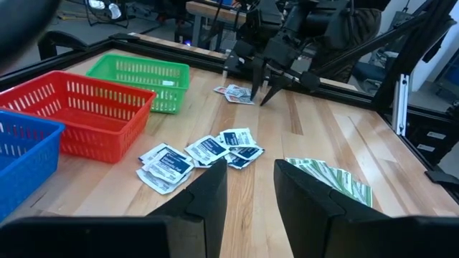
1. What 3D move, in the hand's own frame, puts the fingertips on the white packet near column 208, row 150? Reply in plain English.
Shift 44 mm to the left, 85 mm down and 209 mm forward.
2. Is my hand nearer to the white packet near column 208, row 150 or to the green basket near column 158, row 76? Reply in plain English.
The white packet is the nearer one.
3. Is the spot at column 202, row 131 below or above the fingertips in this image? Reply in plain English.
The spot at column 202, row 131 appears above the fingertips in the image.
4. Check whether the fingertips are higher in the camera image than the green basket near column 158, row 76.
No.
